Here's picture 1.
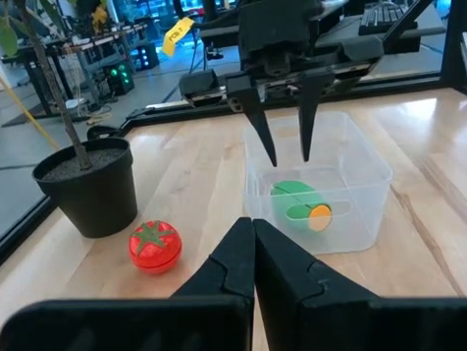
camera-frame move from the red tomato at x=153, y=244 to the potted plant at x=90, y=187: 8 cm to the left, 6 cm up and 4 cm forward
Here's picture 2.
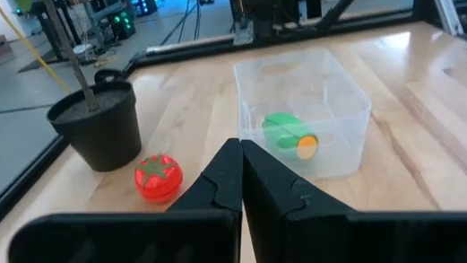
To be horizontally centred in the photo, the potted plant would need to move right.
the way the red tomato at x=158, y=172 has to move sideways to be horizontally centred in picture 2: right.
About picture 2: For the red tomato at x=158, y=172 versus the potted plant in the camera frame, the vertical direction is down.
